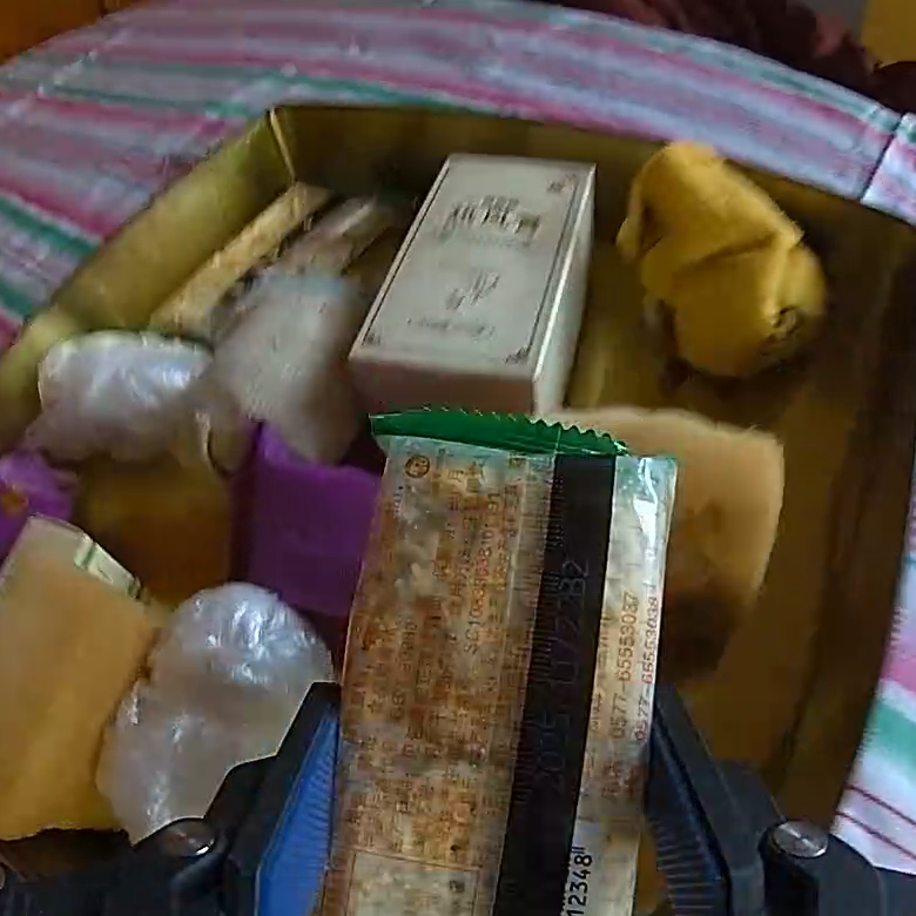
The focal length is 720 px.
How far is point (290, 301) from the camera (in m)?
0.213
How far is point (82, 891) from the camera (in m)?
0.068
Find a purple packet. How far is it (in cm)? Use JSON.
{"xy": [20, 485], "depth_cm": 19.7}
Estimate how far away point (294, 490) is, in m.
0.176
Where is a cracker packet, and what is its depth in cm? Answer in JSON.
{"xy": [477, 898], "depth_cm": 9.7}
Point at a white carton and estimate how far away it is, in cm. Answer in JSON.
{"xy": [477, 315], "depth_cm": 18.7}
